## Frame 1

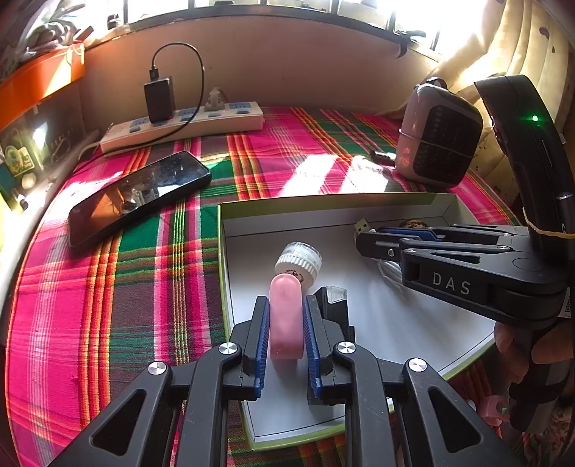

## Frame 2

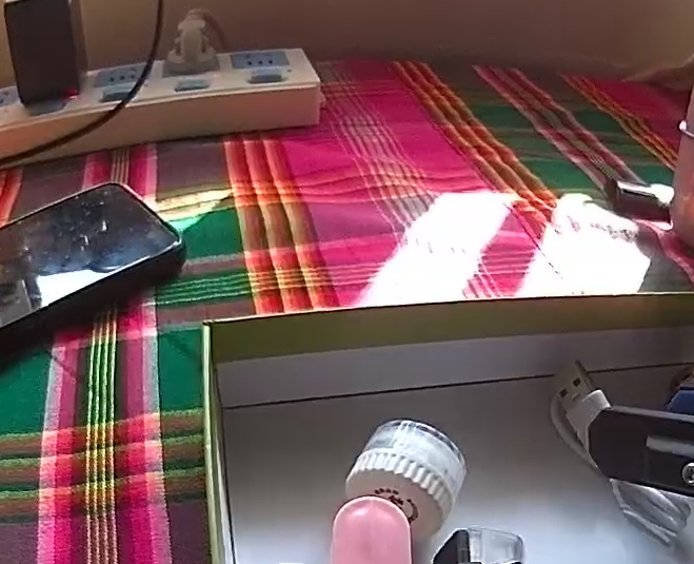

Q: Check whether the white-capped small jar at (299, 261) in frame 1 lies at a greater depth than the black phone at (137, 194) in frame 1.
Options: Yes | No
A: No
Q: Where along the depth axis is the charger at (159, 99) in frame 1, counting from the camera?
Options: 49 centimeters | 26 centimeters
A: 26 centimeters
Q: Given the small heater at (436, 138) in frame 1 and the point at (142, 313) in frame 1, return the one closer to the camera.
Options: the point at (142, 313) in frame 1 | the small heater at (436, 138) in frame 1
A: the point at (142, 313) in frame 1
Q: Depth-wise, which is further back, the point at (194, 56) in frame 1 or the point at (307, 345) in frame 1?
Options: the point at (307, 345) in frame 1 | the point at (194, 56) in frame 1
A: the point at (194, 56) in frame 1
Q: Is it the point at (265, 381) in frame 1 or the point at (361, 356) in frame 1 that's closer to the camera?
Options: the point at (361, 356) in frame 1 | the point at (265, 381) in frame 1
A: the point at (361, 356) in frame 1
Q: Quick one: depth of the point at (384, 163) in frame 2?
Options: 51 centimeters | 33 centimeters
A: 33 centimeters
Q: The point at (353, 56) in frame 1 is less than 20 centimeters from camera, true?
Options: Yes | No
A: No
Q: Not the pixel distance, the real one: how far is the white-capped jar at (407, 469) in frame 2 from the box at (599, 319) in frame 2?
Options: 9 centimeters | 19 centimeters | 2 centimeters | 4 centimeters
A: 9 centimeters
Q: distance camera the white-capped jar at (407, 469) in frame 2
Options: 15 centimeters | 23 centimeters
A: 15 centimeters
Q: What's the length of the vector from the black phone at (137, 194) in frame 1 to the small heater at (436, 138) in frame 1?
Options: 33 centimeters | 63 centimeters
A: 33 centimeters
